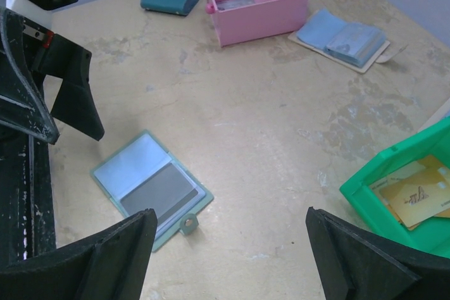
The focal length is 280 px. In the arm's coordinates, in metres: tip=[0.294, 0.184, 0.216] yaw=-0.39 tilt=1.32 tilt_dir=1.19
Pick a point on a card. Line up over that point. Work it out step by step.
Card: at (421, 195)
Spot straight below the gripper: (241, 284)
Error right in the image ≈ 0.231 m
Error up in the image ≈ 0.094 m
Image right, in the arm's axes = (cos(yaw), sin(yaw)) = (cos(-0.39), sin(-0.39)) = (0.925, -0.380)
Image up, in the arm's axes = (-sin(yaw), cos(yaw)) = (0.380, 0.925)
Move = error right * image right + error up * image up = 0.231 * (0.925, -0.380) + 0.094 * (0.380, 0.925) = (0.249, -0.001) m
Goal = tip + move = (0.294, 0.184) + (0.249, -0.001) = (0.543, 0.183) m
Distance to move = sqrt(0.249^2 + (-0.001)^2) = 0.249 m
Lined up already (within 0.02 m)? 0.249 >= 0.02, so no
